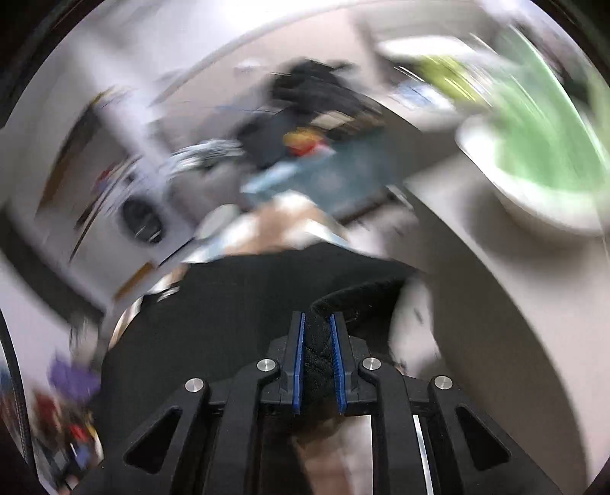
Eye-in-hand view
Operator: Is pixel (300, 117) in front of pixel (174, 107), as seen from the camera? True or false?
Robot: true
Operator: What's the straight distance from pixel (300, 117) over to pixel (195, 178)?
Robot: ~94 cm
Operator: What's the z-distance of pixel (195, 178) from the camera?
Robot: ~143 cm
Operator: Estimate depth: pixel (196, 126).
Robot: ~161 cm
Operator: Does pixel (162, 109) lie beyond 300 cm of the camera? True or false?
Robot: false
Operator: please estimate depth for pixel (171, 220)
Robot: ~171 cm
